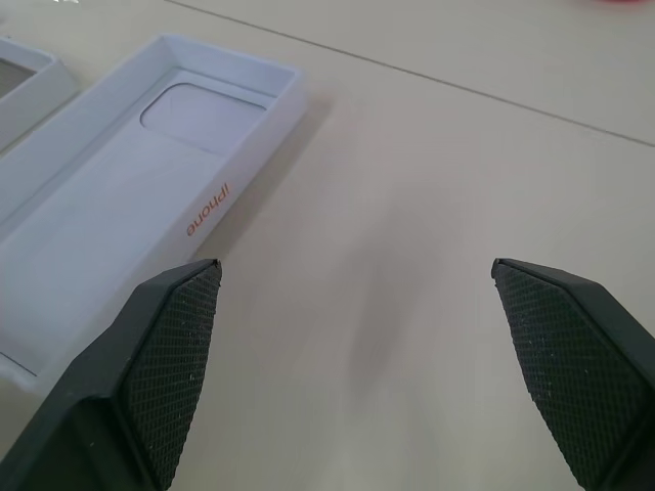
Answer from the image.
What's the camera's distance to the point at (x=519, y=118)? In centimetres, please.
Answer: The depth is 23.5cm.
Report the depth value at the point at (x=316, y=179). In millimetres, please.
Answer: Roughly 218mm from the viewpoint.
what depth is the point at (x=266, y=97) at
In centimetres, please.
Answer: Its depth is about 25.3cm.
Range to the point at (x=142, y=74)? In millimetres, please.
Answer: 261mm from the camera.
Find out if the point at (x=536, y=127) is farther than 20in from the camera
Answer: no
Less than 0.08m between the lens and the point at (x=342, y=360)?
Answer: no
